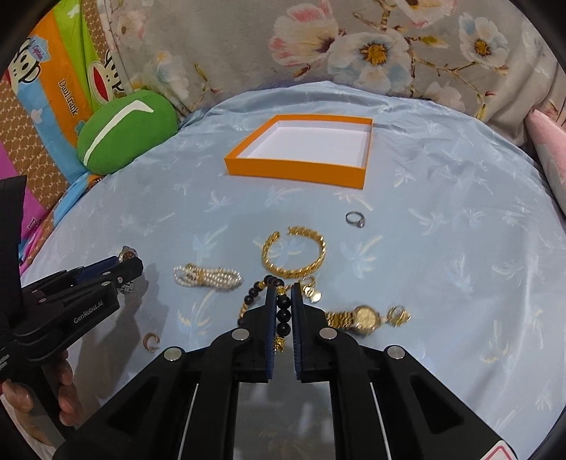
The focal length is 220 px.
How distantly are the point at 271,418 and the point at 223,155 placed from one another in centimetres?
41.5

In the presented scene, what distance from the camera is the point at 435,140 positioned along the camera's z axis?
0.322 metres

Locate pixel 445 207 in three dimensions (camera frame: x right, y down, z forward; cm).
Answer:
(20.2, -3.8, 21.8)

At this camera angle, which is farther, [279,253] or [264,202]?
[264,202]

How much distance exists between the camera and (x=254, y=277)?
0.195m

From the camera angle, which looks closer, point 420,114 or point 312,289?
point 312,289

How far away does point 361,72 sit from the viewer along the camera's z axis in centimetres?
41.1

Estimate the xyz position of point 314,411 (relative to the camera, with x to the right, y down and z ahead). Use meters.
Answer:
(0.020, 0.115, 0.111)

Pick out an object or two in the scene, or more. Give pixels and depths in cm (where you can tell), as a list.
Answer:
- pearl bracelet (207, 277)
- gold cuff (294, 253): 20.8 cm
- silver ring (354, 219)
- empty orange box (297, 170): 27.9 cm
- gold watch (357, 317): 14.7 cm
- black bead bracelet (283, 315)

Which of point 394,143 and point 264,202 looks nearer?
point 264,202

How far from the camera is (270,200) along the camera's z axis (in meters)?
0.270

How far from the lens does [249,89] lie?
51.8 centimetres

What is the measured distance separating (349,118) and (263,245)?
328 mm

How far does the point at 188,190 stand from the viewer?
321 millimetres

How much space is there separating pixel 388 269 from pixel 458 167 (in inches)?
10.86

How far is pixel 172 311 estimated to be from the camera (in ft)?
0.578

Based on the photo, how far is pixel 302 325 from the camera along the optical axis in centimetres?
8.6

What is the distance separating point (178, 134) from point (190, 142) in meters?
0.081
